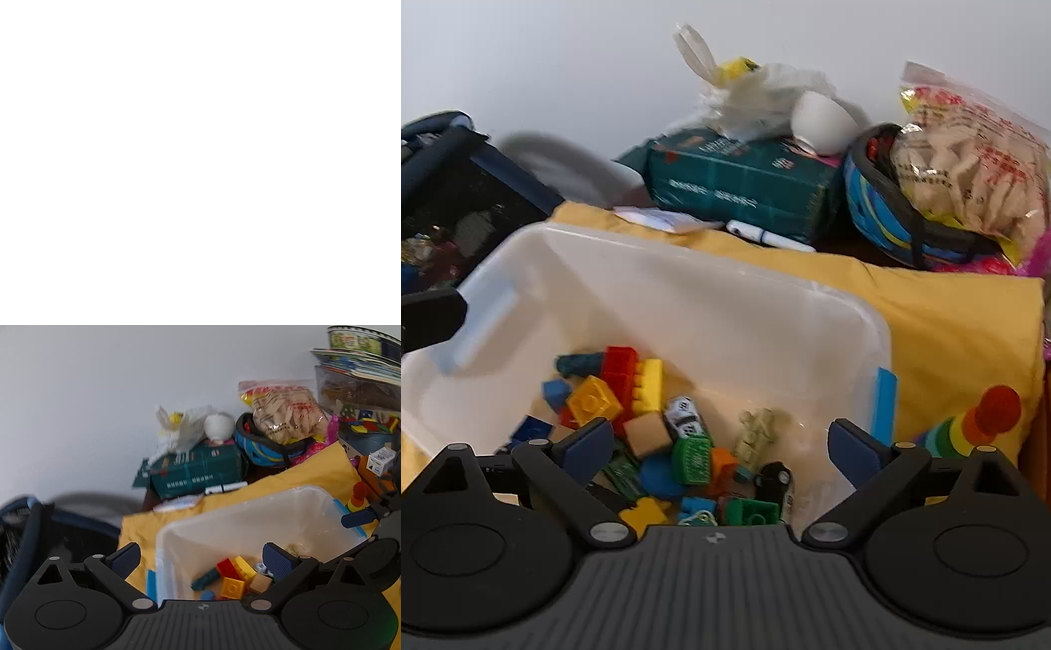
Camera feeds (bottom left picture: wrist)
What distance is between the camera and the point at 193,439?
584 millimetres

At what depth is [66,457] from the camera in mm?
685

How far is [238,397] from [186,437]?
234mm

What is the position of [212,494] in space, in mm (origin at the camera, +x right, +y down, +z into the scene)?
(32, 19, 512)

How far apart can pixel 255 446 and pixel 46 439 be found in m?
0.786

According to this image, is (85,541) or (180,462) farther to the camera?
(85,541)

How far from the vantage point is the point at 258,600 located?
6.0 centimetres

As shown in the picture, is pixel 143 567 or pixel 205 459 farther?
pixel 205 459

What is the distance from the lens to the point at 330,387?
1.519 feet

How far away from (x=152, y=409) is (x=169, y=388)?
3.53 inches

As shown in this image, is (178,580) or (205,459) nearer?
(178,580)

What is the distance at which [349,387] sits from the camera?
0.362m

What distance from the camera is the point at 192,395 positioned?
1.948 feet

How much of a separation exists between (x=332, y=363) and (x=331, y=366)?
0.012m

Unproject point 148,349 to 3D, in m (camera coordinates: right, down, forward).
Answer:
(-0.157, -0.423, 0.489)

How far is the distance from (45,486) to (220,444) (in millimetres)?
838

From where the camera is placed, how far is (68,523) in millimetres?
550

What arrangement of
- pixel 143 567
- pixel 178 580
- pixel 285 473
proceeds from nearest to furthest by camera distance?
pixel 178 580
pixel 143 567
pixel 285 473

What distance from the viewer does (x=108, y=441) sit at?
2.195 feet

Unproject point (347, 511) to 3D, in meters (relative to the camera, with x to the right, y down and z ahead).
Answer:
(0.204, 0.030, 0.223)

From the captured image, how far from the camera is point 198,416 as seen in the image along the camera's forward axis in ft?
1.782

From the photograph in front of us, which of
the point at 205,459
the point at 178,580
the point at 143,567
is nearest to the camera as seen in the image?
the point at 178,580

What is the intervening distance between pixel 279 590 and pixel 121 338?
69.1cm
